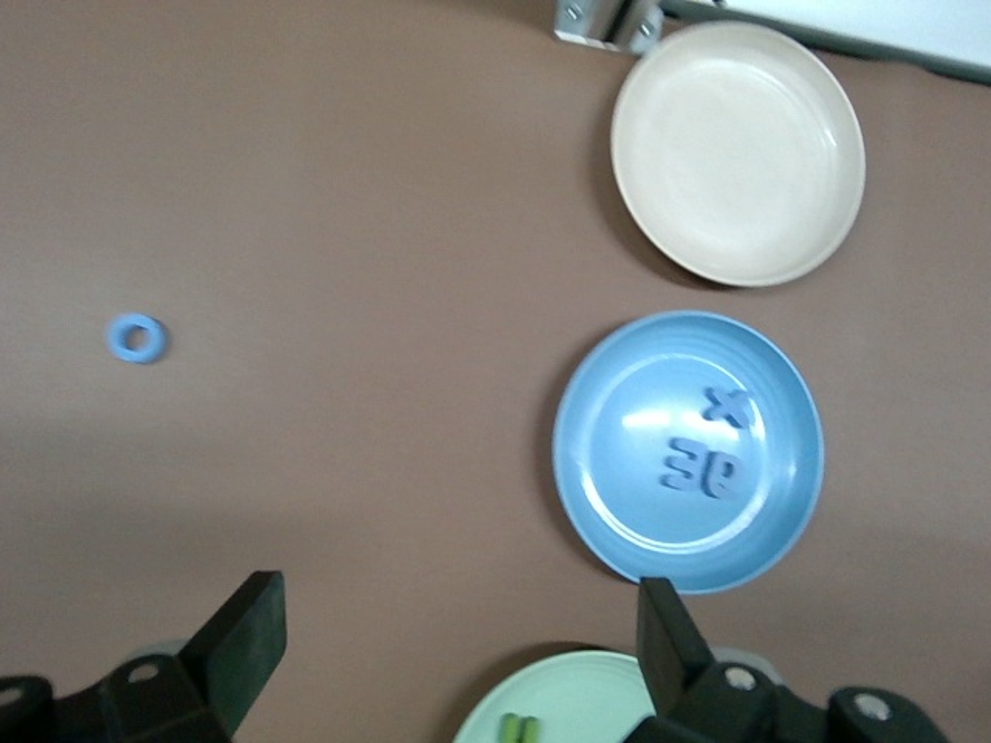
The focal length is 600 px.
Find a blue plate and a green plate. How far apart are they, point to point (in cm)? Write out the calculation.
Blue plate: pixel (689, 455), depth ≈ 43.8 cm
Green plate: pixel (586, 695), depth ≈ 41.3 cm
Offset across the image ≈ 18.1 cm
Depth offset = 43.8 - 41.3 = 2.5 cm
Straight-line distance = √(offset across the image² + depth offset²) = √(18.1² + 2.5²) = 18.3 cm
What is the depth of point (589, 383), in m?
0.426
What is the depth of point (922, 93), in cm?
48.9
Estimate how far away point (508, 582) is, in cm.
41.6
